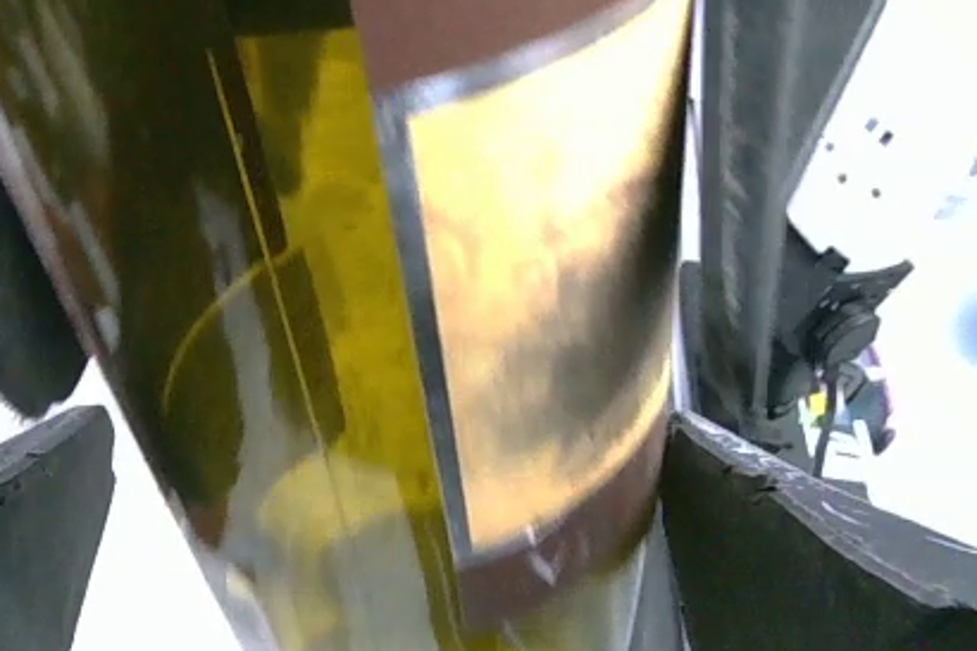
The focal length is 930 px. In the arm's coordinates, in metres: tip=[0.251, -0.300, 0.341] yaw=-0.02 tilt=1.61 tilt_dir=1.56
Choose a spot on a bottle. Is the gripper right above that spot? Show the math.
Bottle: pixel (308, 17)
Going straight down, the gripper lands: below the picture
Gap right in the picture ≈ -0.015 m
Gap up in the picture ≈ -0.025 m (as if seen from straight overhead; perspective puts the point's pixel above the landing spot)
Picture right, in the arm's axes = (cos(yaw), sin(yaw)) = (cos(-0.02), sin(-0.02)) = (1.000, -0.020)
Picture up, in the arm's axes = (-sin(yaw), cos(yaw)) = (0.020, 1.000)
Move = gap right × picture right + gap up × picture up = -0.015 × (1.000, -0.020) + (-0.025) × (0.020, 1.000) = (-0.015, -0.025) m
Target = tip + move = (0.251, -0.300) + (-0.015, -0.025) = (0.236, -0.325) m
Length of the move = √((-0.015)² + (-0.025)²) = 0.029 m
Lined up (within 0.02 m)? 0.029 ≥ 0.02, so no
